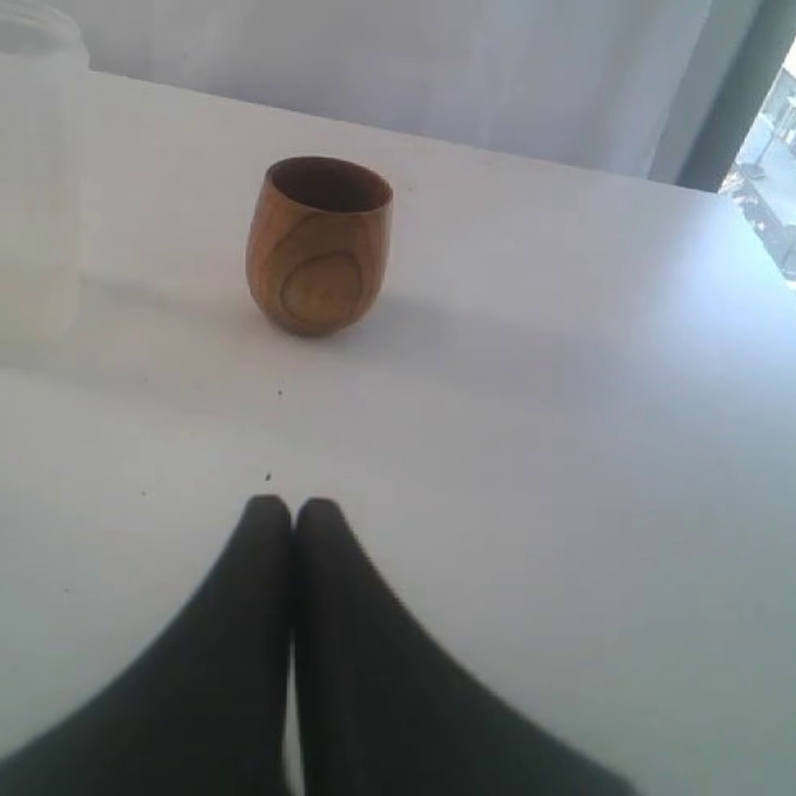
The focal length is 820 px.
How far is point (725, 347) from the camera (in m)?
0.490
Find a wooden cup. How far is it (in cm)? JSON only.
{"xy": [317, 247], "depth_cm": 39.1}
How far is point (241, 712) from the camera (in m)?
0.066
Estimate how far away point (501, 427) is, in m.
0.399
